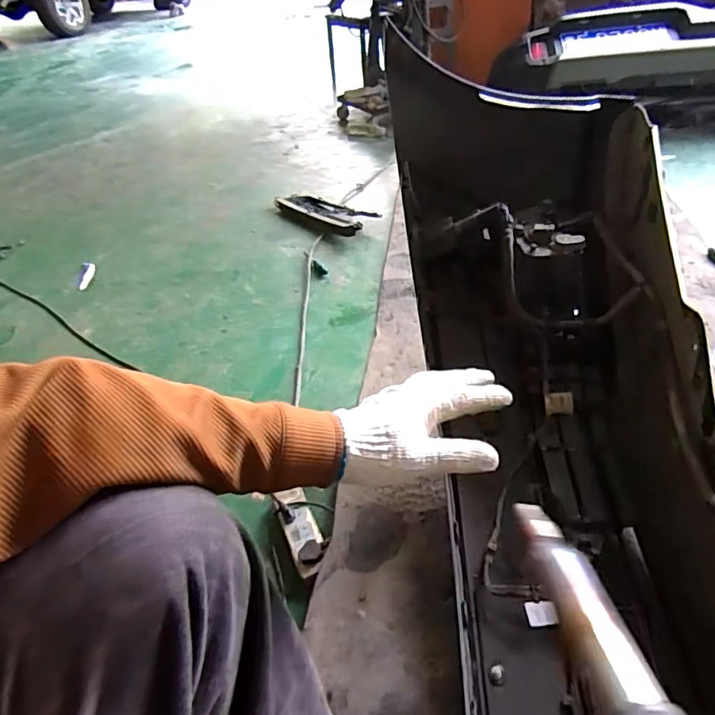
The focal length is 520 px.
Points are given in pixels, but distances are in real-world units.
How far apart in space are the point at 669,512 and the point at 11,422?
0.877 metres

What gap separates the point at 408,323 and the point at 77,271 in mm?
1136

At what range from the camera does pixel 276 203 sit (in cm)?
198.9

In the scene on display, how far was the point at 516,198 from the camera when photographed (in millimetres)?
967

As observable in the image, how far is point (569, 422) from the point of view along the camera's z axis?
905 millimetres

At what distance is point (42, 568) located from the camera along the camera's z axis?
33.9 cm

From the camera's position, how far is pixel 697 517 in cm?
79.1

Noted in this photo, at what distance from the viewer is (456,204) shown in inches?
39.81

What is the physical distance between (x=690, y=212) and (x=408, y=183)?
4.078 ft

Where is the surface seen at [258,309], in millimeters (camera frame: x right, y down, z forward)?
(-284, -153, 1493)

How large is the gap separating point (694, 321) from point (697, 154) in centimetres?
176.6

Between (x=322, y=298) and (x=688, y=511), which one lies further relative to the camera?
(x=322, y=298)

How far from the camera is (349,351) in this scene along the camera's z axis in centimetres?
130.8

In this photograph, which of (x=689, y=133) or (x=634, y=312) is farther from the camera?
(x=689, y=133)

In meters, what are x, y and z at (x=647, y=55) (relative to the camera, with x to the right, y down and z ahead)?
(1.292, -1.357, 2.126)

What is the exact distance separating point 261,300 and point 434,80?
2.632 ft

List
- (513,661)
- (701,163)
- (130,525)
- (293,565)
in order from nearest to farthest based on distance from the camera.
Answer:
1. (130,525)
2. (513,661)
3. (293,565)
4. (701,163)

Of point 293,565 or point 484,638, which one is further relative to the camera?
point 293,565

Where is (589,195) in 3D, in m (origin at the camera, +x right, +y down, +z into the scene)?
(0.442, -0.316, 0.945)

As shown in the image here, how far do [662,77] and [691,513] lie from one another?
7.296 feet

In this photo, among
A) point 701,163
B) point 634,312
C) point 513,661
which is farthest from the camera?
point 701,163

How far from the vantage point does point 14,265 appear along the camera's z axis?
1.786 m

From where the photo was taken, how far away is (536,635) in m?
0.765
